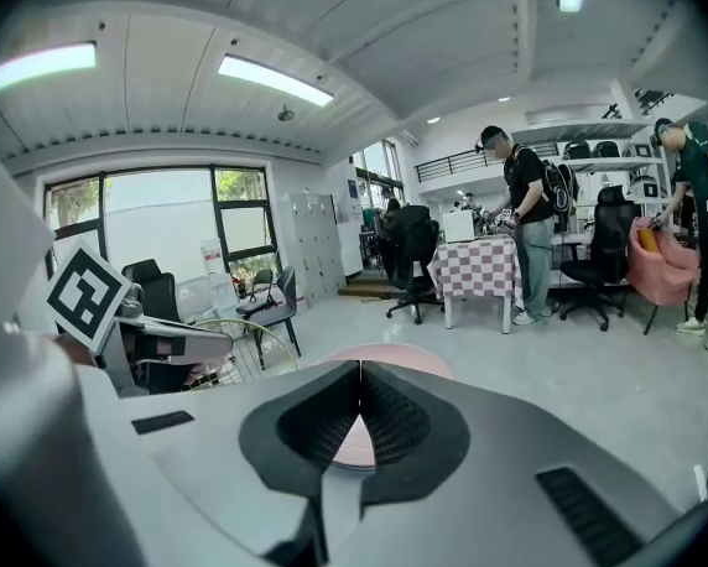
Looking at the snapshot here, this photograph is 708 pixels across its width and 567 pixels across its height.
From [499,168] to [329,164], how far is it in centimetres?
535.6

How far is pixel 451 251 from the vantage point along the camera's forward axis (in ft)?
4.488

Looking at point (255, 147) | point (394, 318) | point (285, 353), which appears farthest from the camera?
point (255, 147)

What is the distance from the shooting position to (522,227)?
3.447ft

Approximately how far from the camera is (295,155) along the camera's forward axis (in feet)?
9.404

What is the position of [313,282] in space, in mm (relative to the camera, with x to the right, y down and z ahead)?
(-639, -7, 2950)

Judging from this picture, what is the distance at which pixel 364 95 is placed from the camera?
1602 mm

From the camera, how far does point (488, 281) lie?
4.035 ft

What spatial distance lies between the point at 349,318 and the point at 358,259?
5.494 feet

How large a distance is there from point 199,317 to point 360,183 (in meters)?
4.775

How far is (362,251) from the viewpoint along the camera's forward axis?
3.995 metres

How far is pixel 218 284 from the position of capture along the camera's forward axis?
1.967 meters

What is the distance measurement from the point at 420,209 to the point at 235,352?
7.779 feet

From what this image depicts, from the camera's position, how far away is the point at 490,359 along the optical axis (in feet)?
3.475

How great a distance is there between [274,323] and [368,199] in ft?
14.734

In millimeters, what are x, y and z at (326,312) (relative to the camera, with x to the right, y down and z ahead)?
(-389, 407, 2599)

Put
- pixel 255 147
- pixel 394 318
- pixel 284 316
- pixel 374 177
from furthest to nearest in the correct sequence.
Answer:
pixel 374 177 > pixel 255 147 > pixel 394 318 > pixel 284 316

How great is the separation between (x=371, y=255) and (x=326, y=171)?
2.195 m

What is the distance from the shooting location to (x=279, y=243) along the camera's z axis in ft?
10.073

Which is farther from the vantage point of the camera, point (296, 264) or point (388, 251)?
point (296, 264)

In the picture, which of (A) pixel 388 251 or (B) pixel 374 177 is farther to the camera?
(B) pixel 374 177

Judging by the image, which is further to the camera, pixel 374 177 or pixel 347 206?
pixel 374 177

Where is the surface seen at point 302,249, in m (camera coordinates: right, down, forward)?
(-0.783, -0.512, 2.774)
